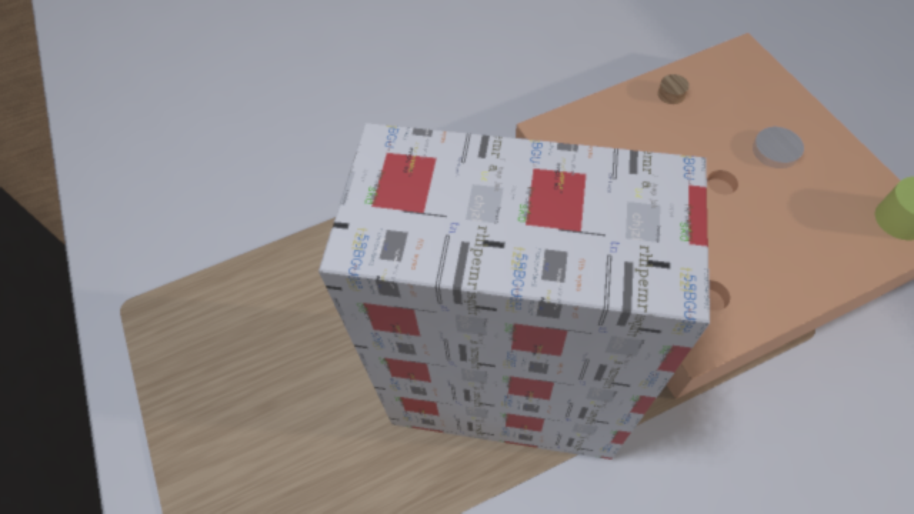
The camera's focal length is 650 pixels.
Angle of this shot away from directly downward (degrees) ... 30°
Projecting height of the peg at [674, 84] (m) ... 0.01 m
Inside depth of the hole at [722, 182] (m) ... 0.01 m
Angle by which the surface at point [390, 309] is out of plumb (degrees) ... 0°
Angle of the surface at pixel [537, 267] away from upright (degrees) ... 90°
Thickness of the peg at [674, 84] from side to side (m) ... 0.02 m
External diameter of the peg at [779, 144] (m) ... 0.03 m
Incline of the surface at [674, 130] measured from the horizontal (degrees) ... 0°
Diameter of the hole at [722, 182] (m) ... 0.02 m
